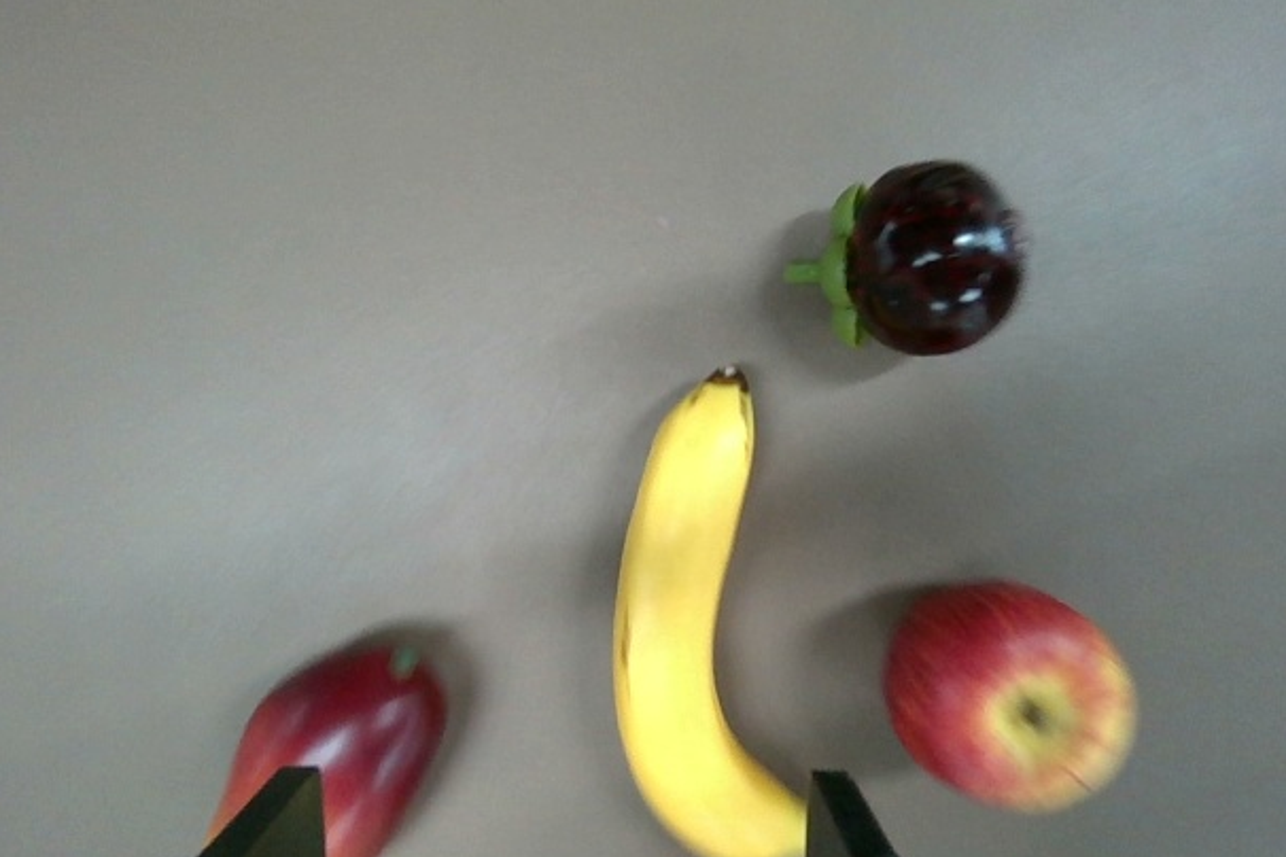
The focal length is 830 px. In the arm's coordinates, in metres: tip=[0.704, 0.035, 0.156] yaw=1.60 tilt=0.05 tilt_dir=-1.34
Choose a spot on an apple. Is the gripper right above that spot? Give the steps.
Apple: at (1006, 690)
Where the gripper would land: (610, 620)
Error right in the image ≈ 0.128 m
Error up in the image ≈ -0.009 m
Image right, in the arm's axes = (cos(yaw), sin(yaw)) = (cos(1.60), sin(1.60)) = (-0.029, 1.000)
Image up, in the arm's axes = (-sin(yaw), cos(yaw)) = (-1.000, -0.029)
Move = error right * image right + error up * image up = 0.128 * (-0.029, 1.000) + (-0.009) * (-1.000, -0.029) = (0.005, 0.128) m
Target = tip + move = (0.704, 0.035) + (0.005, 0.128) = (0.709, 0.163) m
Distance to move = sqrt(0.005^2 + 0.128^2) = 0.128 m
Lined up (within 0.02 m)? 0.128 >= 0.02, so no
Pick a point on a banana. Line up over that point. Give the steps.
Banana: at (686, 622)
Where the gripper would land: (610, 620)
Error right in the image ≈ 0.028 m
Error up in the image ≈ 0.008 m
Image right, in the arm's axes = (cos(yaw), sin(yaw)) = (cos(1.60), sin(1.60)) = (-0.029, 1.000)
Image up, in the arm's axes = (-sin(yaw), cos(yaw)) = (-1.000, -0.029)
Move = error right * image right + error up * image up = 0.028 * (-0.029, 1.000) + 0.008 * (-1.000, -0.029) = (-0.009, 0.028) m
Target = tip + move = (0.704, 0.035) + (-0.009, 0.028) = (0.695, 0.063) m
Distance to move = sqrt((-0.009)^2 + 0.028^2) = 0.029 m
Lined up before the move (within 0.02 m)? 0.029 >= 0.02, so no
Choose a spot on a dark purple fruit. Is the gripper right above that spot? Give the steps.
Dark purple fruit: at (932, 253)
Where the gripper would land: (610, 620)
Error right in the image ≈ 0.105 m
Error up in the image ≈ 0.126 m
Image right, in the arm's axes = (cos(yaw), sin(yaw)) = (cos(1.60), sin(1.60)) = (-0.029, 1.000)
Image up, in the arm's axes = (-sin(yaw), cos(yaw)) = (-1.000, -0.029)
Move = error right * image right + error up * image up = 0.105 * (-0.029, 1.000) + 0.126 * (-1.000, -0.029) = (-0.129, 0.101) m
Target = tip + move = (0.704, 0.035) + (-0.129, 0.101) = (0.575, 0.136) m
Distance to move = sqrt((-0.129)^2 + 0.101^2) = 0.164 m
Lined up (within 0.02 m)? 0.164 >= 0.02, so no
